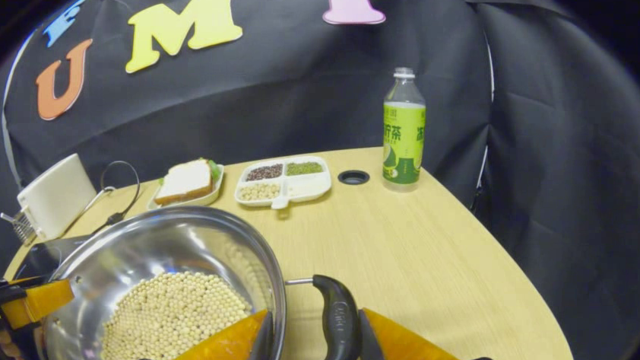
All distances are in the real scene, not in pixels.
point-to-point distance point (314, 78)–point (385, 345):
672 mm
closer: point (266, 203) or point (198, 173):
point (266, 203)
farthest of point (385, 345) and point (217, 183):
point (217, 183)
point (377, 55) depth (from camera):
611 mm
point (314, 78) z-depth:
623 mm
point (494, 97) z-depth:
609 mm
